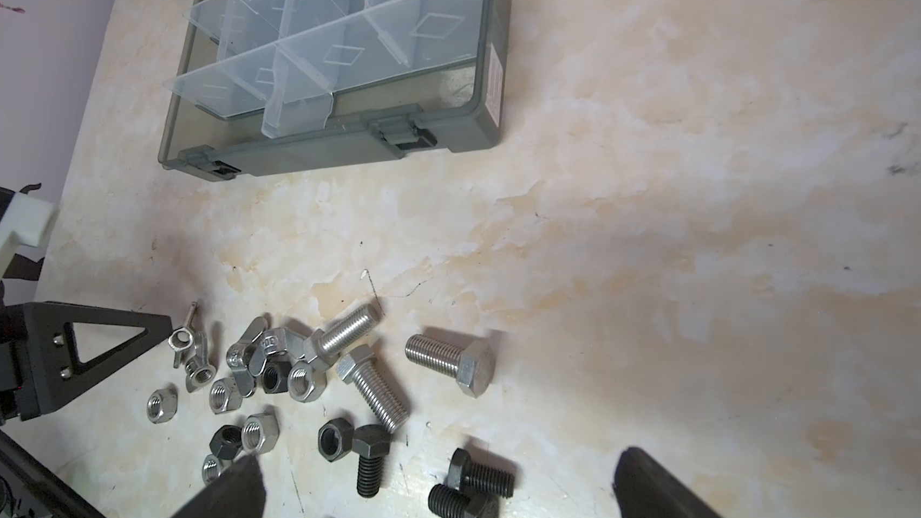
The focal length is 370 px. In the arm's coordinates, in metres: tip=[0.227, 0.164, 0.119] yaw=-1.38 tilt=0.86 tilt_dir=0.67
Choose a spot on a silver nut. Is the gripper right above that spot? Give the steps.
Silver nut: pixel (261, 431)
Where the gripper would land: (536, 419)
Offset right in the picture ≈ -0.191 m
Offset up in the picture ≈ -0.015 m
Picture right, in the arm's axes = (cos(yaw), sin(yaw)) = (cos(-1.38), sin(-1.38)) = (0.190, -0.982)
Picture up, in the arm's axes = (-sin(yaw), cos(yaw)) = (0.982, 0.190)
Move = offset right * picture right + offset up * picture up = -0.191 * (0.190, -0.982) + (-0.015) * (0.982, 0.190) = (-0.051, 0.185) m
Target = tip + move = (0.227, 0.164) + (-0.051, 0.185) = (0.176, 0.349) m
Distance to move = sqrt((-0.051)^2 + 0.185^2) = 0.192 m
Lined up (within 0.02 m)? 0.192 >= 0.02, so no
